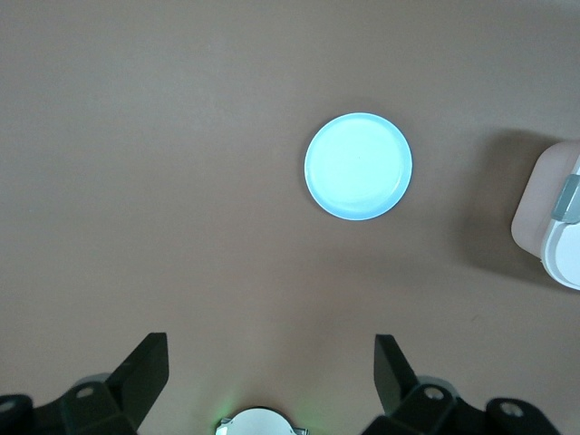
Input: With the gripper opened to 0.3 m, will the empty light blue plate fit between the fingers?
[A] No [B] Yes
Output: [B] Yes
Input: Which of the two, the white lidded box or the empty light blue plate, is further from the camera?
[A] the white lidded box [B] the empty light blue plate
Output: [B] the empty light blue plate
